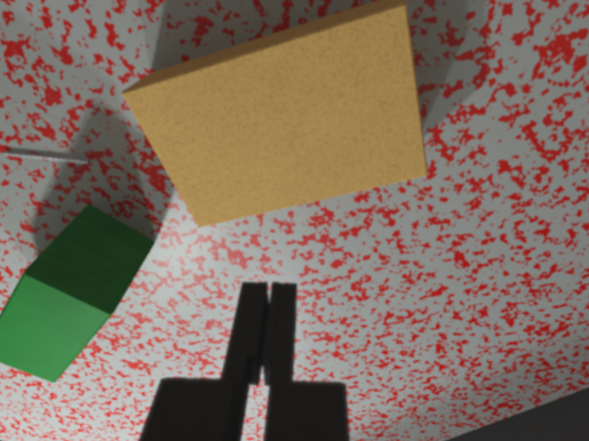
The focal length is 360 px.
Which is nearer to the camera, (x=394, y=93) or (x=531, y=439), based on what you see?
(x=394, y=93)

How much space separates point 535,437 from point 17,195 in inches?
17.77

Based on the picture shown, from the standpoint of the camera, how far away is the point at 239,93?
0.151 m

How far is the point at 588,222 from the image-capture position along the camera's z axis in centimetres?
21.7

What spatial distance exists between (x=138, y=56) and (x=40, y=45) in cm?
4.7

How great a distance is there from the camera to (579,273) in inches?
9.49

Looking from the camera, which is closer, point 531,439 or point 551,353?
point 551,353

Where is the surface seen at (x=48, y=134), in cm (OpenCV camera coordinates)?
(-13.5, -4.8, 20.5)

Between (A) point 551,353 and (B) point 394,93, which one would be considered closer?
(B) point 394,93

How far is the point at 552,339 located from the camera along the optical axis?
282mm

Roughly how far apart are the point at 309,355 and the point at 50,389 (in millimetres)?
255

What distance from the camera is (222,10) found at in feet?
0.534

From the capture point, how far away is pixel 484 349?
0.294 metres

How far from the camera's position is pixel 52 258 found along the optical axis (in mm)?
194

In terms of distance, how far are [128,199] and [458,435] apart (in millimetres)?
390

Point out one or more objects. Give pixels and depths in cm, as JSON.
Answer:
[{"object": "box", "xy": [288, 115], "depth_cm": 15.6}, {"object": "block", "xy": [66, 295], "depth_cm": 19.0}]

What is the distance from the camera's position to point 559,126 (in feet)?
0.601

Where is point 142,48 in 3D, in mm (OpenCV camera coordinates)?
(-72, -83, 175)
